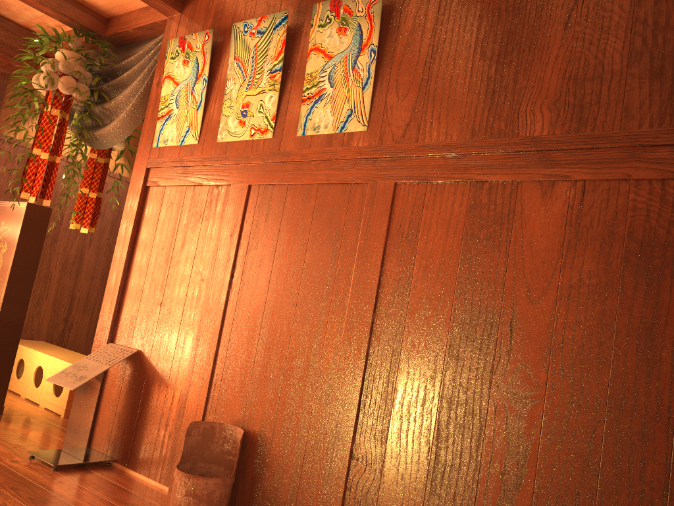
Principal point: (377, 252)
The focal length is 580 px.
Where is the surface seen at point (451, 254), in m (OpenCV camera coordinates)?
(0.26, 0.01, 2.04)

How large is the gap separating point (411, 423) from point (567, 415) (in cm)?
53

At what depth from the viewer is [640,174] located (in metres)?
1.73

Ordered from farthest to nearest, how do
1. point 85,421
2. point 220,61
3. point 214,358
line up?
point 220,61 → point 85,421 → point 214,358

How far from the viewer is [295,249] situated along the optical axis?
2454mm

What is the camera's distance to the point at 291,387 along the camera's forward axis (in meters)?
2.31

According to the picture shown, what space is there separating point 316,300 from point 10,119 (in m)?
3.93

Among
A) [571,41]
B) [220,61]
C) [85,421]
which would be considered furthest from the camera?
[220,61]

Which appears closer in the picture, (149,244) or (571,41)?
(571,41)

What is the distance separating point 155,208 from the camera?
10.1ft

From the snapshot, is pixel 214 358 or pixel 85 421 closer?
pixel 214 358

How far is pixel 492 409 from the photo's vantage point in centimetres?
184

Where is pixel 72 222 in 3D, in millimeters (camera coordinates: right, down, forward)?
(-2352, -235, 4476)

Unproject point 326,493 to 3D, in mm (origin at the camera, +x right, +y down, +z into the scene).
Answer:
(-184, 869, 2107)

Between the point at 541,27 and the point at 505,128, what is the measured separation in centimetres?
37

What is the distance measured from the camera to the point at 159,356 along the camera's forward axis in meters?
2.80

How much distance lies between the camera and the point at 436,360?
1986 millimetres

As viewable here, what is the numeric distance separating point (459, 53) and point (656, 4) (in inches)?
26.3

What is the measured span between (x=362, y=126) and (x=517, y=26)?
69 cm

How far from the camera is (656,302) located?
1.64 m

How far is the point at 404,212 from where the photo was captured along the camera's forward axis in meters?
2.18

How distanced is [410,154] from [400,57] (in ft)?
1.40

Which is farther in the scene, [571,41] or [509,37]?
[509,37]
